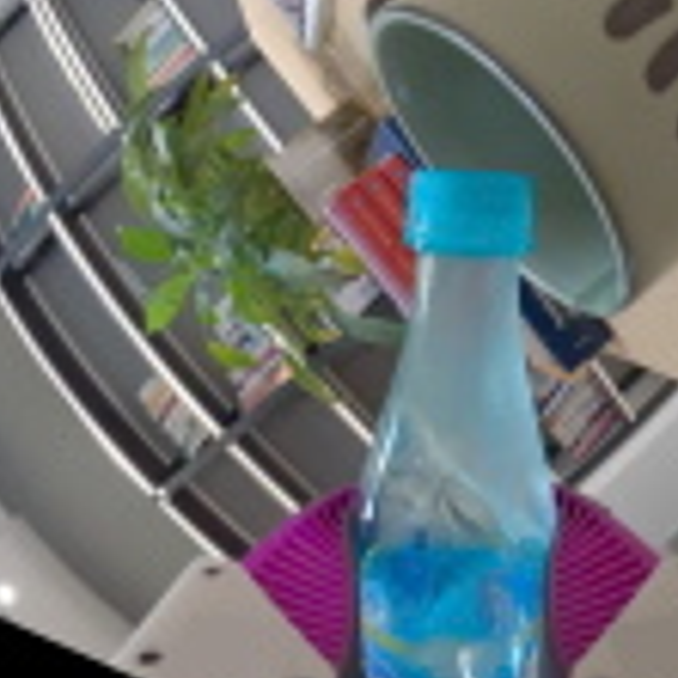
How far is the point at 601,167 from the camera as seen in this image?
0.078m

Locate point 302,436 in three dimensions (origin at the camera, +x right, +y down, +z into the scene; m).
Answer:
(-0.162, 0.407, 2.209)

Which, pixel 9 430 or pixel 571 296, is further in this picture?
pixel 9 430

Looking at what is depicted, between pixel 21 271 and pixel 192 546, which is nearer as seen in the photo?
pixel 21 271

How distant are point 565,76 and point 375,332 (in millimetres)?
545

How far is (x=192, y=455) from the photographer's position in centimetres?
207.3

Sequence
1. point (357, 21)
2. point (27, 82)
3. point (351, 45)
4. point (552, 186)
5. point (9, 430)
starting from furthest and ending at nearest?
point (9, 430) > point (27, 82) > point (351, 45) > point (357, 21) > point (552, 186)

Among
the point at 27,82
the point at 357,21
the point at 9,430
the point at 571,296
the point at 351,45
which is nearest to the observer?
the point at 571,296

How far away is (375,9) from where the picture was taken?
0.162 meters

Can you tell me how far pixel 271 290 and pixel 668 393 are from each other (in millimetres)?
2026

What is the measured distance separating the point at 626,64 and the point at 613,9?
0.039 ft

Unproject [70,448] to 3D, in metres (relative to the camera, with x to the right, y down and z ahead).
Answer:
(-1.287, 0.542, 2.243)

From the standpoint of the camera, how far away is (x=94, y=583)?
241.1cm

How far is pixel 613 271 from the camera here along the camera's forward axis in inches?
4.98

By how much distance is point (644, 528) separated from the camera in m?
1.977

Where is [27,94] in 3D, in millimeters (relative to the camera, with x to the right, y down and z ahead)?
(-1485, -1012, 1916)

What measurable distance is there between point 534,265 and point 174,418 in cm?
203.5

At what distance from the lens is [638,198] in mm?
81

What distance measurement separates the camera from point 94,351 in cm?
214.4

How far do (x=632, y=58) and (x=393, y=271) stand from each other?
342 millimetres

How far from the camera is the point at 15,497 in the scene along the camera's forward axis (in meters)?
2.300

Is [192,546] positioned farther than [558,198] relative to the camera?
Yes

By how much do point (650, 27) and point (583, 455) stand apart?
2.338 m
